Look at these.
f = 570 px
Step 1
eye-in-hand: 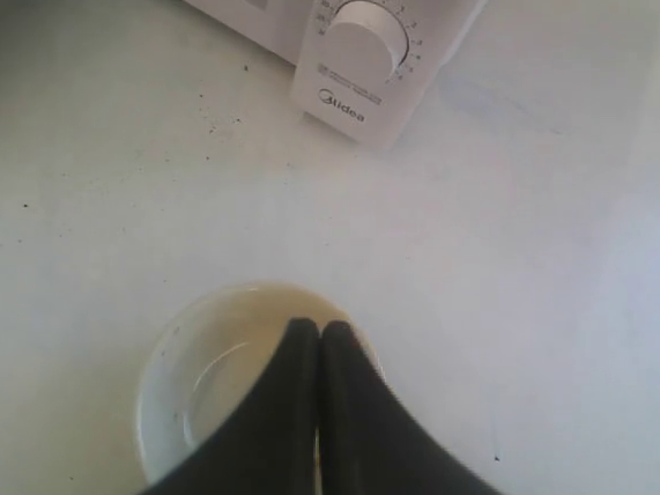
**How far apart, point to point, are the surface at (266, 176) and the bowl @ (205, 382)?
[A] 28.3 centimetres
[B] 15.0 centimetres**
B

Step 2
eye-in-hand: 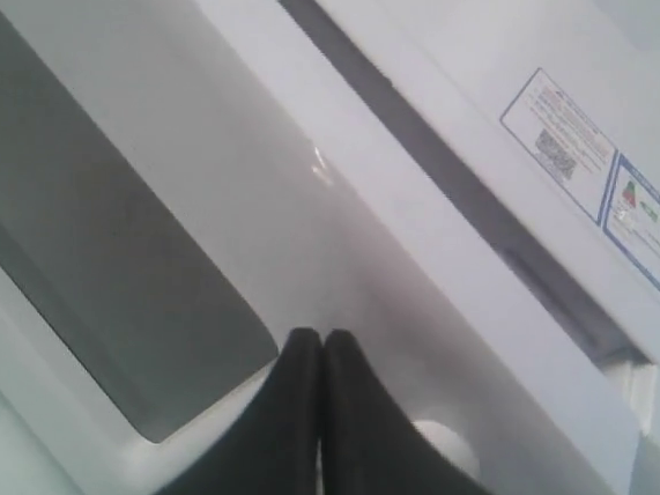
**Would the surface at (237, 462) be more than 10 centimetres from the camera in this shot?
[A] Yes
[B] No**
B

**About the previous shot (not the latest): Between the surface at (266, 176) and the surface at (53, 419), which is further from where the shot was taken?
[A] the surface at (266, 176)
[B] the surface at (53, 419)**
A

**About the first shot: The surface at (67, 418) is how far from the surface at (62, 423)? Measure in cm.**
0.4 centimetres

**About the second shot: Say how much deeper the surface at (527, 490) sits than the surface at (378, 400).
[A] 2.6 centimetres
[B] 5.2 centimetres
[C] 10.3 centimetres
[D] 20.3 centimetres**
A

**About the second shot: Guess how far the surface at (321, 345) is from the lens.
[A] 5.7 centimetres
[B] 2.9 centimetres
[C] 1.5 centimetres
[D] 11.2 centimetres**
D

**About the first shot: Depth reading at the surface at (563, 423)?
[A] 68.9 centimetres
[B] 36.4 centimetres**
B

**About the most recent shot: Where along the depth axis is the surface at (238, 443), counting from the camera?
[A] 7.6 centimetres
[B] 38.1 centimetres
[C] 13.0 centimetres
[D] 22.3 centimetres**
A

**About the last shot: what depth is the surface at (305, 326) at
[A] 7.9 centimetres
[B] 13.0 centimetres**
B

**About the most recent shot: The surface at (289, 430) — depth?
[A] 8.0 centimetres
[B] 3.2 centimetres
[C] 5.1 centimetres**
A

